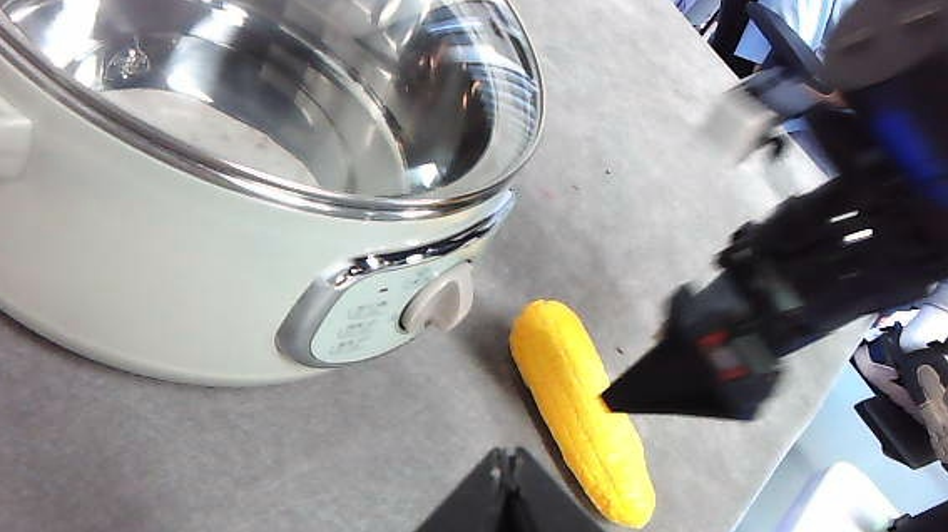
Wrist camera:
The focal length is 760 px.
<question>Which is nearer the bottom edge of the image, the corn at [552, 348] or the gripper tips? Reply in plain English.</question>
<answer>The gripper tips are closer to the bottom edge than the corn at [552, 348].</answer>
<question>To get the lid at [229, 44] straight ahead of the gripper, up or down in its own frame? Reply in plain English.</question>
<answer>For pointing at the lid at [229, 44], the required vertical shift in the gripper's own frame is up.</answer>
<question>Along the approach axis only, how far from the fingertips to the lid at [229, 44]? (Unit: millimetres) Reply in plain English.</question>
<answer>For the fingertips to be even with the lid at [229, 44], the arm must advance 312 mm.</answer>
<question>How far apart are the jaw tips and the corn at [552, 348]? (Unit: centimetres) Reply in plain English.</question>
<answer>Measured at the fingertips, my distance to the corn at [552, 348] is 29.3 cm.</answer>
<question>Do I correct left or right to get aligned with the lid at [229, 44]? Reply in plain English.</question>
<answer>The side of the gripper that the lid at [229, 44] is on is the left.</answer>
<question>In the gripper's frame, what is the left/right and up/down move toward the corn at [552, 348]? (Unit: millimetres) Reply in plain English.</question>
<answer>The in-plane displacement from the gripper axis to the corn at [552, 348] amounts to 25 mm to the right and 92 mm down.</answer>
